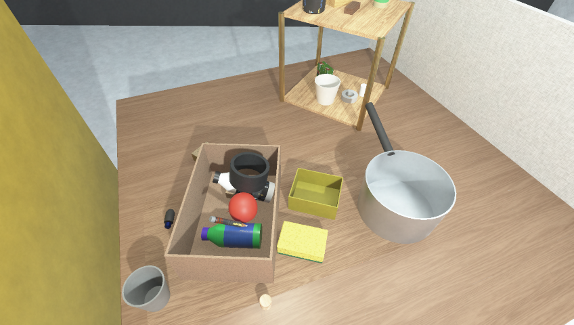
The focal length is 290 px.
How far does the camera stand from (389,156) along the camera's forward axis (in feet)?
2.404

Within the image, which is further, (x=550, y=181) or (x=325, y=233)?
(x=550, y=181)

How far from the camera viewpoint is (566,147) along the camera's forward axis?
72.2cm

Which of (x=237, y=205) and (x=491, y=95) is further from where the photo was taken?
(x=491, y=95)

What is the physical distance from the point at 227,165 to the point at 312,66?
0.662 meters

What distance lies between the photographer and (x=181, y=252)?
0.599m

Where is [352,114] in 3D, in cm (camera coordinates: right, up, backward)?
(22.8, 16.7, -98.8)

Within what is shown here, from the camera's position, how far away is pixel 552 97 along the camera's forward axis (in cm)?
72.2

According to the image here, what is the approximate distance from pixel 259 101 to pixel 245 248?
574 mm

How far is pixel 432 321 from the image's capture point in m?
0.567

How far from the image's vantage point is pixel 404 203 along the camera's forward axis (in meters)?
0.748

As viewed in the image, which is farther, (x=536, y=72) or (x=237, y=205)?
(x=536, y=72)

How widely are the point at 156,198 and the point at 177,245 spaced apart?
0.232 m

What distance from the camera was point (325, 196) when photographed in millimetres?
764

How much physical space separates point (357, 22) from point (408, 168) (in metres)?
0.419

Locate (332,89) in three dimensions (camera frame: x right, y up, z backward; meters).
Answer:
(0.150, 0.245, -0.956)

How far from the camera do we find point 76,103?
2.210 metres

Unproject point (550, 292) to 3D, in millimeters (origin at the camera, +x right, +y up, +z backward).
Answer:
(559, -275, -606)

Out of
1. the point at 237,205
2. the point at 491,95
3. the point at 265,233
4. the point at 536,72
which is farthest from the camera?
the point at 491,95

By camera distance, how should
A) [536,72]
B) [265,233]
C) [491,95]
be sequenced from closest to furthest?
[265,233] < [536,72] < [491,95]

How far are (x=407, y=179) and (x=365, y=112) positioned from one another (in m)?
0.246

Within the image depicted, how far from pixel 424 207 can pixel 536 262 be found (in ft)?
0.838

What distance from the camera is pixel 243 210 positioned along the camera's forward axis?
24.76 inches
